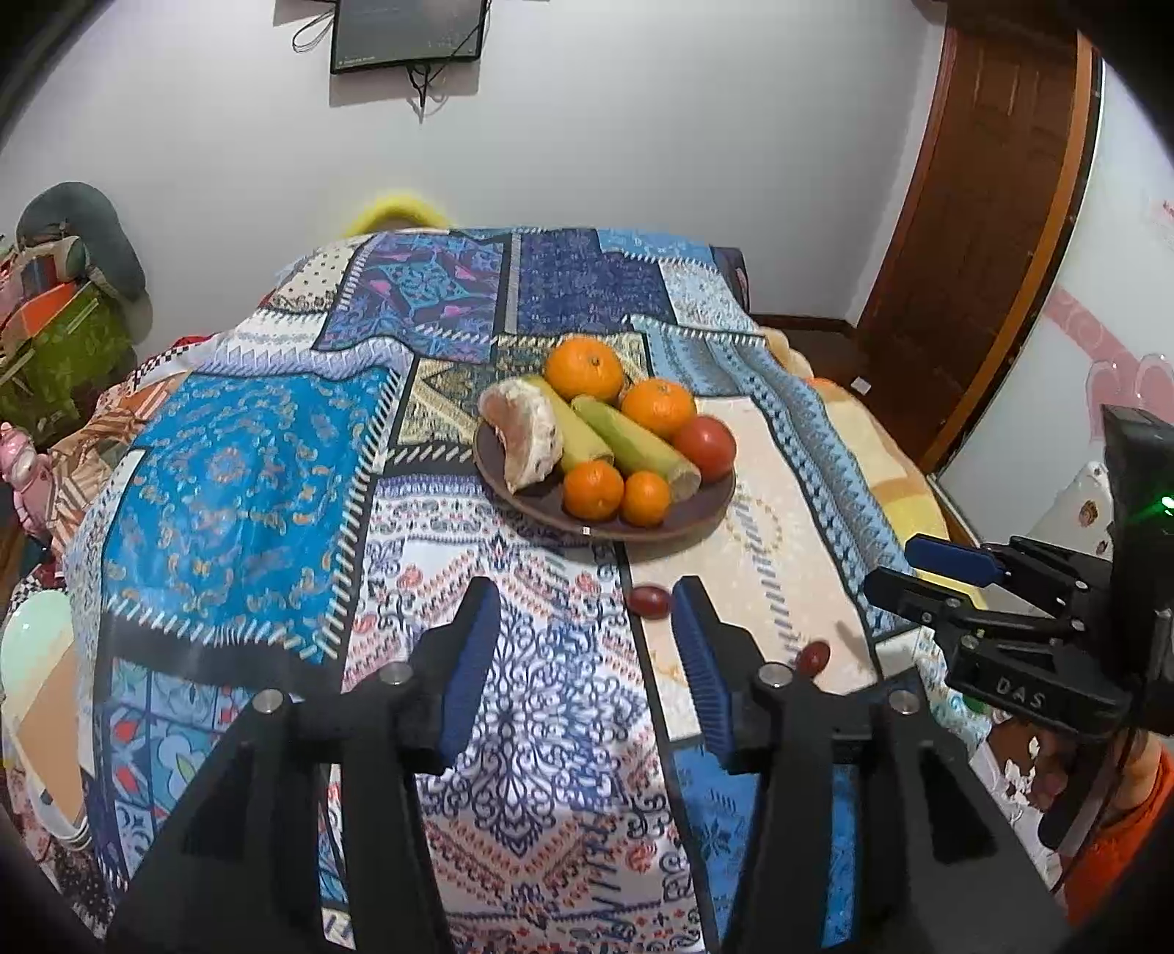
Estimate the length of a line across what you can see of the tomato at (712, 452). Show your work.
Actual size: about 4.7 cm
Opposite edges: (688, 423), (730, 473)
Size in pixels = sqrt((730 - 688)^2 + (473 - 423)^2) = 65 px
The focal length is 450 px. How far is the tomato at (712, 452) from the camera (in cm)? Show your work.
Depth = focal length * actual size / size in pixels = 450 * 4.7 / 65 = 32.5 cm
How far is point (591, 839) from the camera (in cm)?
15.5
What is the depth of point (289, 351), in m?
0.365
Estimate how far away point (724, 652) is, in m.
0.087
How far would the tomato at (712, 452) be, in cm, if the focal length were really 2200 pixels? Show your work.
Depth = focal length * actual size / size in pixels = 2200 * 4.7 / 65 = 159.1 cm
